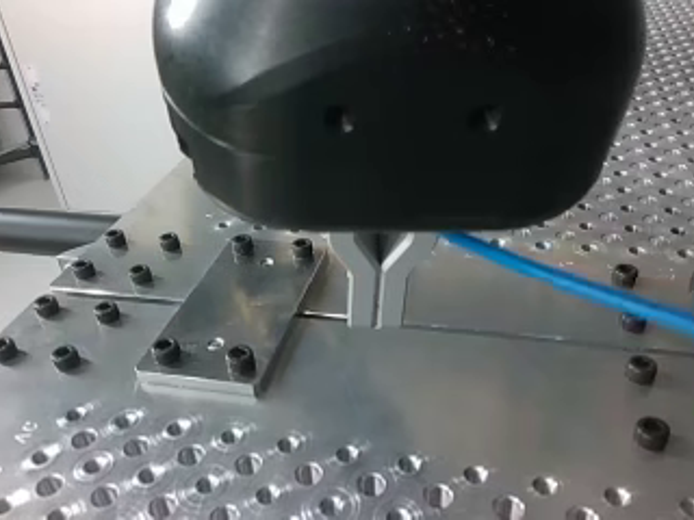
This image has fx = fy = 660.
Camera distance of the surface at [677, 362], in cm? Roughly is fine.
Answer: Close to 24cm.
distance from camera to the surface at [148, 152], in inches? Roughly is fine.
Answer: Estimated at 65in.
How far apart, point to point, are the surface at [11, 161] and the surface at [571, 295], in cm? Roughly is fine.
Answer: 209cm or so.
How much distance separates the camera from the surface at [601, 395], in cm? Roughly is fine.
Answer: The camera is 23cm from the surface at [601, 395].
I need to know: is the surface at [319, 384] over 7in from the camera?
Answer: Yes
